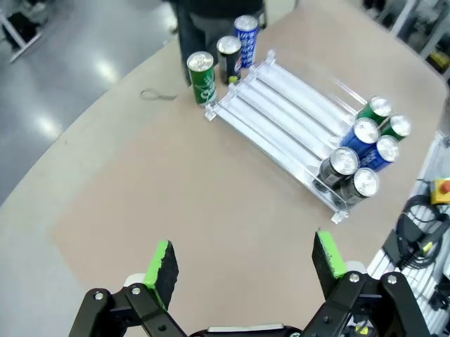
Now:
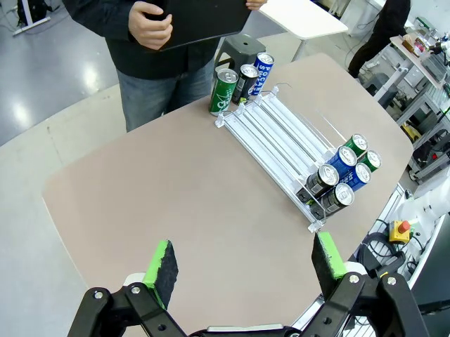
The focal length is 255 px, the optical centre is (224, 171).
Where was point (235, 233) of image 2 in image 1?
[245, 242]
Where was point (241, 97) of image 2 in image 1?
[230, 77]
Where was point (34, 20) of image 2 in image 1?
[26, 41]
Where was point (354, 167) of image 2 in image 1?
[374, 144]
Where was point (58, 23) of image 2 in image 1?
[52, 34]
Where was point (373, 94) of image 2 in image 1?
[391, 26]
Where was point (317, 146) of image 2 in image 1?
[333, 113]
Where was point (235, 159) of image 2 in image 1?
[234, 154]
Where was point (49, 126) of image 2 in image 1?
[67, 139]
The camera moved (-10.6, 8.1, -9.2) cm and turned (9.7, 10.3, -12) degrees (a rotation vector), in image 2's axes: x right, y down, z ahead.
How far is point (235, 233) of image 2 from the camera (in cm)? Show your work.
Match in image 1: (245, 242)
Lens distortion: small
With the camera's turn undone = (245, 242) rotated by (-9.7, -10.3, 12) degrees = (178, 290)
Shift in x = 178 - 235 = -57 px
Pixels from centre = 178 - 224 = -46 px
Depth = (focal length * move right - pixels from centre * move ahead) / shift = (255 * (-10.6) - (-46) * (-9.2)) / (-57) = (-2703 - 423.2) / (-57) = -3126.2 / (-57) = 54.8 cm
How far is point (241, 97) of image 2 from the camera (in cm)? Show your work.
Match in image 1: (230, 77)
Lens distortion: too large to triangulate
Depth: about 70.5 cm
